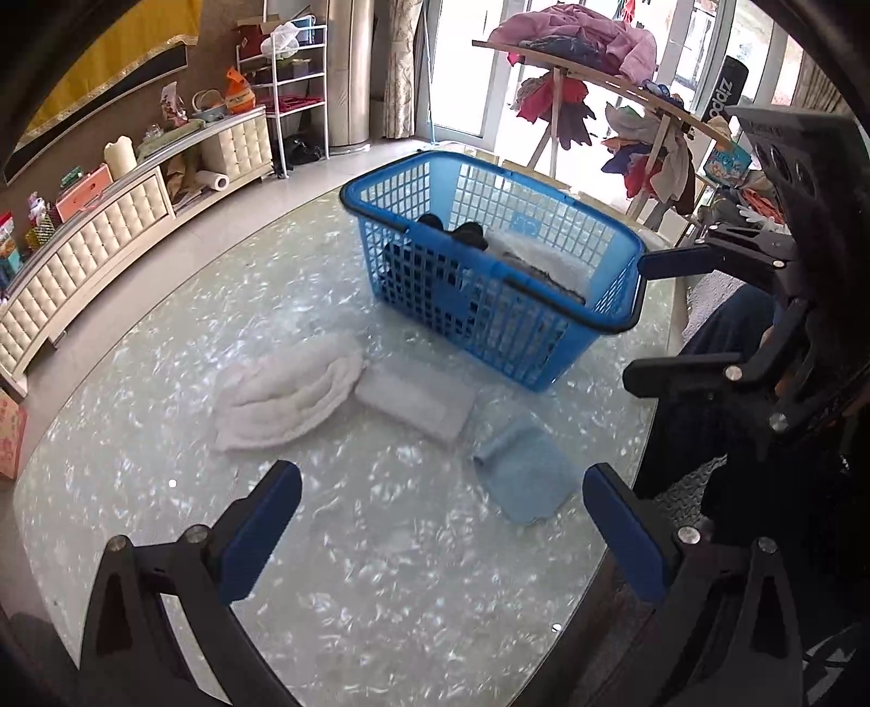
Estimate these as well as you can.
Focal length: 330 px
distance the blue plastic basket at (614, 326) and the light blue cloth at (524, 470)
Answer in cm. Leave out the unit.

12.7

How long is the folded pale towel at (419, 400) physically? Answer in cm. Leave out the unit.

9.5

Estimate the distance between the camera and the blue plastic basket at (614, 326). Answer in cm. Leave out the unit.

18.2

Depth estimate for the fluffy white cloth at (287, 397), please. Answer in cm. Leave out the unit.

25.5

